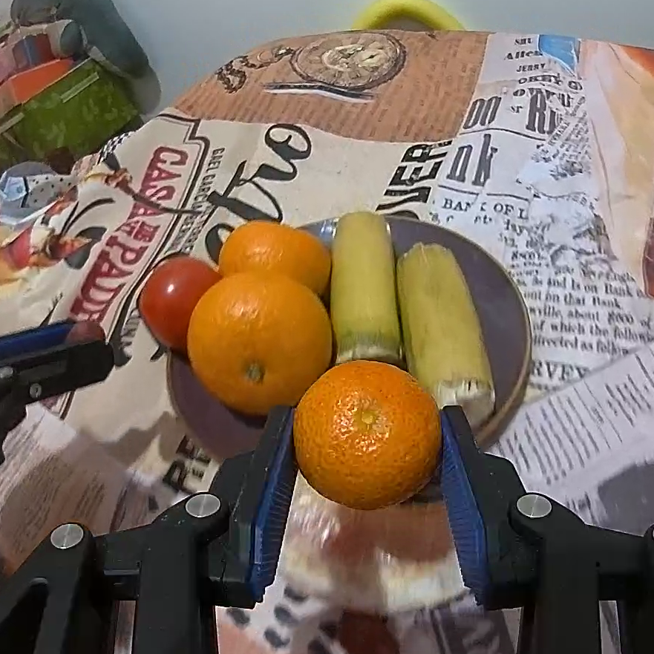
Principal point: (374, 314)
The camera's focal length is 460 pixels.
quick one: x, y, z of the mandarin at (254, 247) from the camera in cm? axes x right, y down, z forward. (-5.6, -3.1, 23.3)
